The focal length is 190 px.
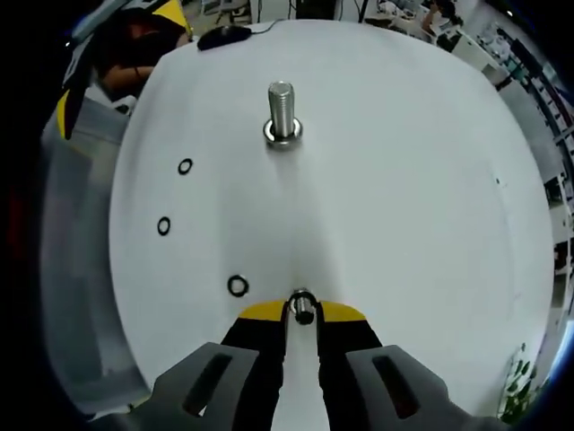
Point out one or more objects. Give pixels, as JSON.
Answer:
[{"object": "small silver upright bolt", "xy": [304, 310]}]

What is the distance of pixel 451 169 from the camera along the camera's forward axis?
0.17 meters

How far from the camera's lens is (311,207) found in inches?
6.30

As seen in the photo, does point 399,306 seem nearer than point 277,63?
Yes

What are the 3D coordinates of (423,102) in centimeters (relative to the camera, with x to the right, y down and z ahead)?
(19.4, -17.4, 19.5)

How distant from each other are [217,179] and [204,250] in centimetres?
6.6

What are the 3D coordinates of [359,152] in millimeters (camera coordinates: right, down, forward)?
(65, -66, 172)

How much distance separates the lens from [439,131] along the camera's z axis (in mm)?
183

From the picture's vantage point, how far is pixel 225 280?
5.80 inches

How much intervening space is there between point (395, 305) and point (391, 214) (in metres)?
0.08

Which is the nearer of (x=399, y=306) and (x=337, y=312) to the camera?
(x=337, y=312)

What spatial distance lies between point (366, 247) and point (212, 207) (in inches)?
5.50

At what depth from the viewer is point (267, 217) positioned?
15.8cm

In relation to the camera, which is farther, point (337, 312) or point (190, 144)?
point (190, 144)

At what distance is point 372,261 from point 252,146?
0.15 metres

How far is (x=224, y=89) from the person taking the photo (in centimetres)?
19.6

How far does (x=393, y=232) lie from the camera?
155mm

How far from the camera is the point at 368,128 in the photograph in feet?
0.59
